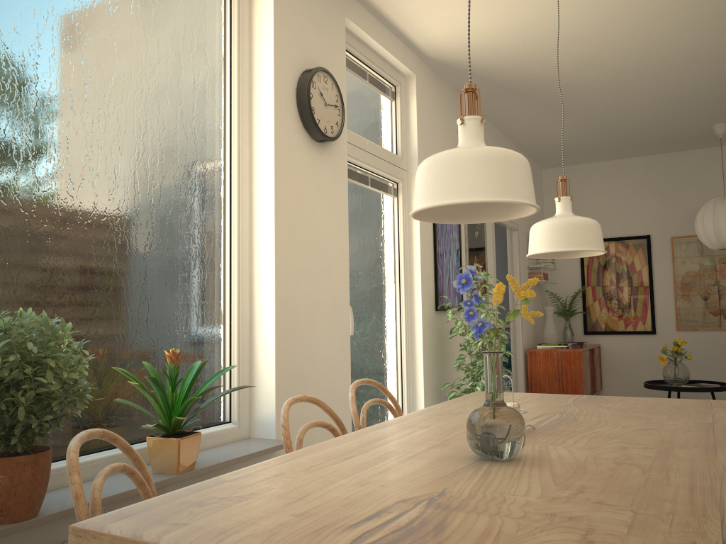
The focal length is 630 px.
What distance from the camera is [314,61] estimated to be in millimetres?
3206

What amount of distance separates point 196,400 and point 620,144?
597 centimetres

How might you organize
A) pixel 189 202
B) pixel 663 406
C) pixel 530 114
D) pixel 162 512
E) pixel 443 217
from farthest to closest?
pixel 530 114 → pixel 189 202 → pixel 663 406 → pixel 443 217 → pixel 162 512

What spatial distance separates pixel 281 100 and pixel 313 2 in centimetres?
67

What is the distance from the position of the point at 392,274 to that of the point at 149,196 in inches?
79.8

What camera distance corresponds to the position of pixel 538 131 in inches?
247

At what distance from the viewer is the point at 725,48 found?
4.40m

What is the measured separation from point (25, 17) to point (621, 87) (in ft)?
14.7

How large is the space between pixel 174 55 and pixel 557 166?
6.06m

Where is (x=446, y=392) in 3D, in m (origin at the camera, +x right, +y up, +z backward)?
(0.60, -0.90, -4.55)

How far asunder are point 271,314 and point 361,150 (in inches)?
55.2

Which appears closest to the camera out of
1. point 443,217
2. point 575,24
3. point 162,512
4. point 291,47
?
point 162,512

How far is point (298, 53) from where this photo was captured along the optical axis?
308cm

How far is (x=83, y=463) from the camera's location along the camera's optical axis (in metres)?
2.06

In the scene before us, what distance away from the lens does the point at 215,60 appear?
110 inches

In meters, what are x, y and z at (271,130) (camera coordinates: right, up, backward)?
(-0.42, 0.62, -2.87)

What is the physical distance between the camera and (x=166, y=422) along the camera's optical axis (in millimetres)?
2170

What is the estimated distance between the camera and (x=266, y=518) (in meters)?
0.89

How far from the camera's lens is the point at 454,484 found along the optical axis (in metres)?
1.06

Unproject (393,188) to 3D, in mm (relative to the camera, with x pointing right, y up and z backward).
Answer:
(208, 531, -4239)

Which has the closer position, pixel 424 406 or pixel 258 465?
pixel 258 465

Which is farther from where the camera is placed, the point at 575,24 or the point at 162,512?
the point at 575,24

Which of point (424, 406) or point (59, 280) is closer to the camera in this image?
point (59, 280)
